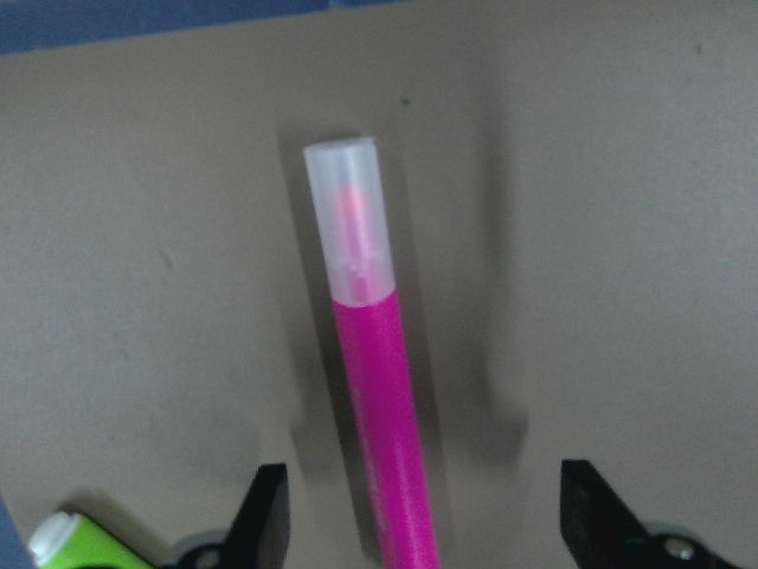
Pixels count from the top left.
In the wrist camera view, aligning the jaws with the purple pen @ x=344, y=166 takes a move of 1 inch left and 3 inches up.
